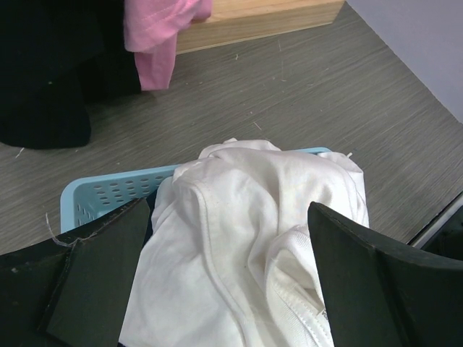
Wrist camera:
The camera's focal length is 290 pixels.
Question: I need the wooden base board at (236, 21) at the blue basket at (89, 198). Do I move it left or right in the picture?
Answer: left

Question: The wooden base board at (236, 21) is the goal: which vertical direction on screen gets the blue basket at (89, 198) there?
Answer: up

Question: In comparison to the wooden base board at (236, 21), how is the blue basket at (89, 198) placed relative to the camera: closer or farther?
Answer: closer

